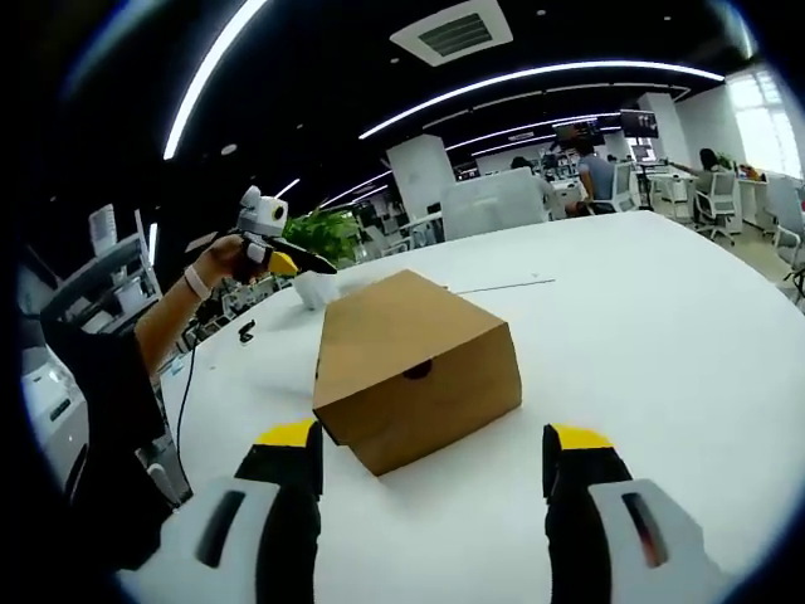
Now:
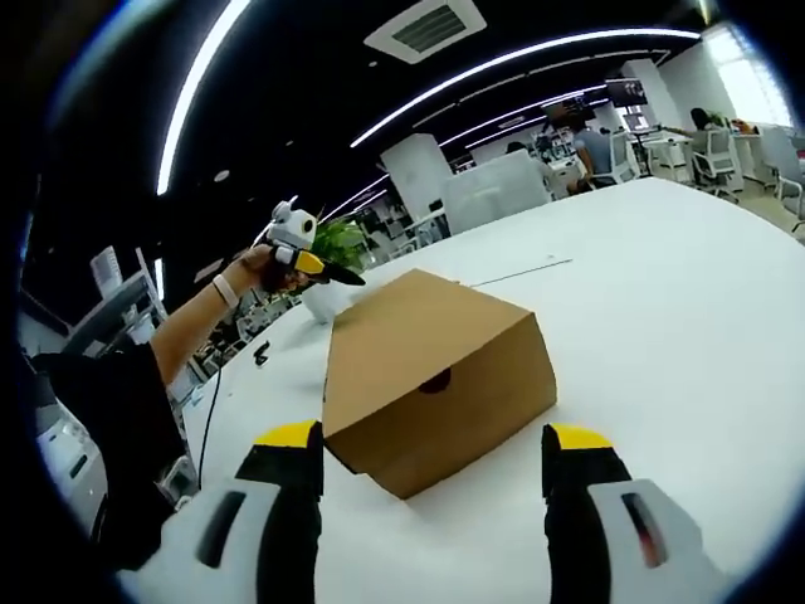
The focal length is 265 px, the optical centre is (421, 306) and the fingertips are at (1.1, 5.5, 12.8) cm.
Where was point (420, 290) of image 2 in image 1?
[408, 290]
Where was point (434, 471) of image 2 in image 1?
[407, 452]
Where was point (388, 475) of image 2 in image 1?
[365, 450]
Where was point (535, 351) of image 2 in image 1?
[505, 357]
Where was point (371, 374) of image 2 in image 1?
[360, 358]
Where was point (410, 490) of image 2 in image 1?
[383, 467]
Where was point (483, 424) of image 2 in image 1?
[454, 415]
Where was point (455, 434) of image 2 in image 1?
[429, 420]
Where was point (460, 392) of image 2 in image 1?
[439, 382]
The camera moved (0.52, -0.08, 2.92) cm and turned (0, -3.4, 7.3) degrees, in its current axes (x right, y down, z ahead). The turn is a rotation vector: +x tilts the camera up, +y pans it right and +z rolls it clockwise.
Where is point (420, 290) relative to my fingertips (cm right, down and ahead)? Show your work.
Same point in image 1: (408, 290)
Lens distortion: small
Corrected for the turn = (408, 290) rotated by (0, 3.4, -7.3) degrees = (422, 291)
Disparity in x = 422 - 420 = 2 px, too small to triangulate
Estimated depth: about 32.7 cm
Right of the camera = (x - centre x) * depth / focal length = (420 - 421) * 32.7 / 265 = -0.1 cm
Down from the camera = (y - centre y) * depth / focal length = (290 - 306) * 32.7 / 265 = -2.0 cm
Offset = (right, down, depth) - fingertips = (-0.1, -2.0, 32.7) - (1.1, 5.5, 12.8) = (-1.2, -7.5, 19.9) cm
Between the fingers? no
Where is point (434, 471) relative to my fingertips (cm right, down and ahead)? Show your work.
Same point in image 1: (407, 452)
Lens distortion: too large to triangulate
Estimated depth: about 17.5 cm
Right of the camera: about 1.0 cm
Down from the camera: about 12.6 cm
Offset = (right, down, depth) - fingertips = (1.0, 12.6, 17.5) - (1.1, 5.5, 12.8) = (-0.1, 7.1, 4.7) cm
Between the fingers? no
